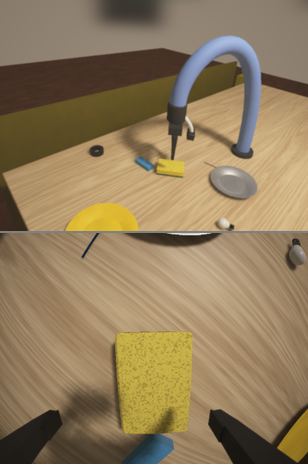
depth reading for the spot at pixel x=69, y=412 = 15.9 cm.
the spot at pixel x=58, y=344 camera depth = 14.7 cm.
the spot at pixel x=297, y=412 to the bulb at x=297, y=253 straight line = 25.2 cm.
extra depth of the block at x=147, y=455 over the sponge at x=154, y=381 = 2.2 cm.
the bulb at x=297, y=253 depth estimate = 12.0 cm.
sensor-to-spot at pixel x=284, y=360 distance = 16.1 cm.
